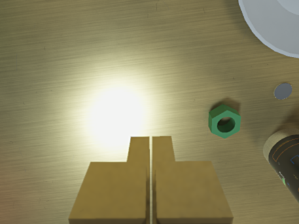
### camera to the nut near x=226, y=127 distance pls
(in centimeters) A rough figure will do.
27 cm

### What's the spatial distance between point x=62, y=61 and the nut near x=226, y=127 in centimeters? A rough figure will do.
20 cm

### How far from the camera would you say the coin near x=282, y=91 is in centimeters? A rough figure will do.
26 cm

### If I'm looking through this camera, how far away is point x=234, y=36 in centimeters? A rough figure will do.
24 cm

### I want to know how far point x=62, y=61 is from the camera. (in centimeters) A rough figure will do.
24 cm

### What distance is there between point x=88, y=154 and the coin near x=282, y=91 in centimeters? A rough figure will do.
24 cm

